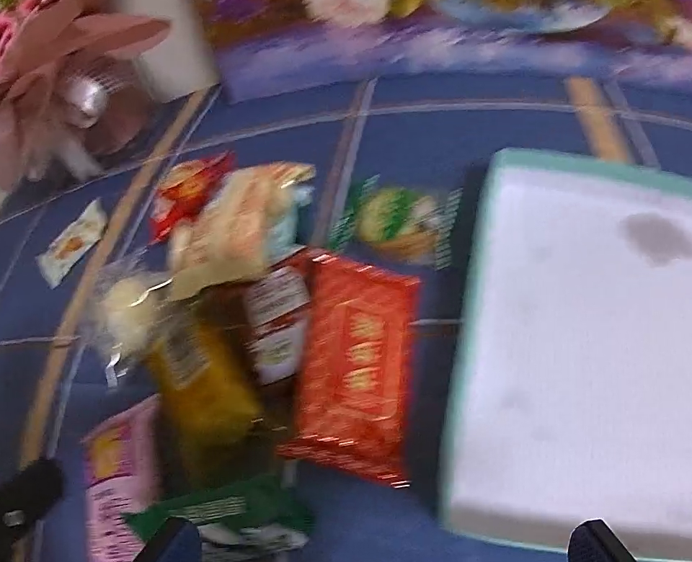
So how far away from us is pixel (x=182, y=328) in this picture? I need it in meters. 0.238 m
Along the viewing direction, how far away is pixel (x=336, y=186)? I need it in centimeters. 33.2 cm
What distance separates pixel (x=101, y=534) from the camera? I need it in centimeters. 18.2 cm
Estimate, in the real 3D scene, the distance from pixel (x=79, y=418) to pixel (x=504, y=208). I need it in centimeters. 32.9 cm
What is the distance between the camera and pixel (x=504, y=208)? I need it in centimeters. 26.9 cm
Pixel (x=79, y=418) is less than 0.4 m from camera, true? yes
